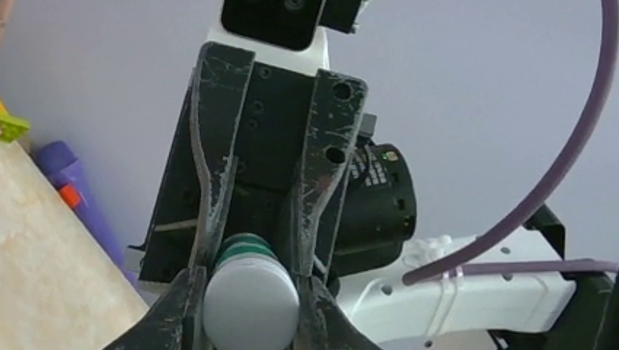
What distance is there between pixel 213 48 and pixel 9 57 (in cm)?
59.3

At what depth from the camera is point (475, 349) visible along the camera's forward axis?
48.7 cm

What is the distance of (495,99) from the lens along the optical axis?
0.801 m

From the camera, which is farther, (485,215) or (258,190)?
(485,215)

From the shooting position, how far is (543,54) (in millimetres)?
789

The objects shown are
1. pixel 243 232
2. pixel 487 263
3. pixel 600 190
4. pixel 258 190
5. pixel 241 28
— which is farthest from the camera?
pixel 600 190

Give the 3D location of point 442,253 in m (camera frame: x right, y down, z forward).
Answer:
(0.087, 0.052, 0.425)

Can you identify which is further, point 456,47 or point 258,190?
point 456,47

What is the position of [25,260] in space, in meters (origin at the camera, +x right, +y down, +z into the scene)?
(-0.277, 0.083, 0.585)

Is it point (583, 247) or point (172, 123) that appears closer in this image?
point (172, 123)

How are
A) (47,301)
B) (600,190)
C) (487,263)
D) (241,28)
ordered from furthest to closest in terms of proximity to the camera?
1. (600,190)
2. (47,301)
3. (487,263)
4. (241,28)

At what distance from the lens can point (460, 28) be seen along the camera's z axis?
769 millimetres

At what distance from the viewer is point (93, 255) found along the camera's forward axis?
717 mm

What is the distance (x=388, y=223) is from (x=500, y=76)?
1.681 feet

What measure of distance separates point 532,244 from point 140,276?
0.986ft

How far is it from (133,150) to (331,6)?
559 mm

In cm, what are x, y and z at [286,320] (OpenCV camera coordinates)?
(-0.5, 2.9, 12.3)

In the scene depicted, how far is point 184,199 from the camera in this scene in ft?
0.784

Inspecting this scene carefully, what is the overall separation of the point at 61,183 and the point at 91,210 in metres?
0.052

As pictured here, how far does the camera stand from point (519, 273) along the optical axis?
425 millimetres

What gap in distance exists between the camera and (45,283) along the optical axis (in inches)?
23.37

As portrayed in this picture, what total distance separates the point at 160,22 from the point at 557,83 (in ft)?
1.588

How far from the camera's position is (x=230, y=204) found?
0.616ft
